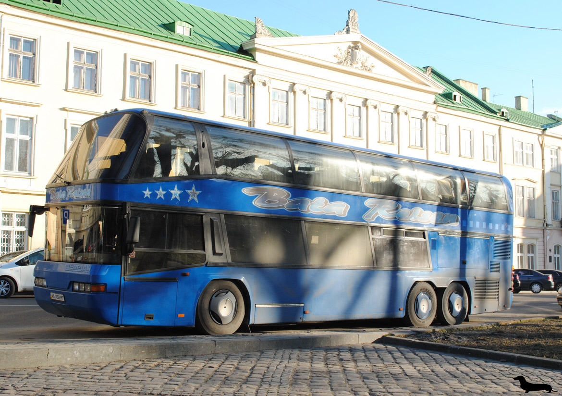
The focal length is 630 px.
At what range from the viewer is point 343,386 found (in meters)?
7.18

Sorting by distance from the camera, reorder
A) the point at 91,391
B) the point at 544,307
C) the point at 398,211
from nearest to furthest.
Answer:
the point at 91,391 → the point at 398,211 → the point at 544,307

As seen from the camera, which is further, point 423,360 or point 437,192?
point 437,192

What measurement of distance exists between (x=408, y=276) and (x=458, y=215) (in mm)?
2538

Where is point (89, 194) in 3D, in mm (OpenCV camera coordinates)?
(-3296, -62, 10789)

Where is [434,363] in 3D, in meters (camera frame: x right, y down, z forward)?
(2.23, 2.40, 9.14)

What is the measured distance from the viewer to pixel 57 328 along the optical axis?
12414 millimetres

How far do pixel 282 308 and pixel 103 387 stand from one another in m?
6.17

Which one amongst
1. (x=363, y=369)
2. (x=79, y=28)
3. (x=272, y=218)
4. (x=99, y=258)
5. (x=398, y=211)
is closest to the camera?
(x=363, y=369)

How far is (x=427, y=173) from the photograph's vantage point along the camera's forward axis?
16.1 meters

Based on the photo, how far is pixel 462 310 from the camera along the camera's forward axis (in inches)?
647

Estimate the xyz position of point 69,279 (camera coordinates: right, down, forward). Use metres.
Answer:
(-3.60, 1.40, 10.72)

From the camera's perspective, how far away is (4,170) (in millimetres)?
26375

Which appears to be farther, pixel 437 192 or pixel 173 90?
pixel 173 90

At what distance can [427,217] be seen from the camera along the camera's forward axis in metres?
15.8

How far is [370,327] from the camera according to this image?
15.4 metres

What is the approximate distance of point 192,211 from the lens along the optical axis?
1148cm

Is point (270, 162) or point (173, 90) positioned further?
point (173, 90)

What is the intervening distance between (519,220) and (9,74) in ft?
124

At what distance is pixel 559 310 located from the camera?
74.4 feet

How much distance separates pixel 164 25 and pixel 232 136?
22725mm

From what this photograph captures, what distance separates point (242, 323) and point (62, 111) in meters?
19.0

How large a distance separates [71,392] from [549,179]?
51613mm
